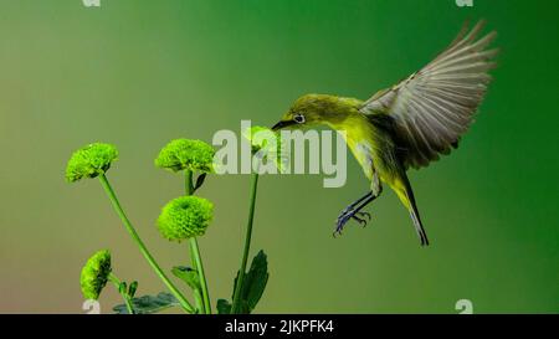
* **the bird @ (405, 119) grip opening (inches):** 3.1
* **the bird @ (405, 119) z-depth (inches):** 19.0
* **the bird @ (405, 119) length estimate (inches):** 4.5
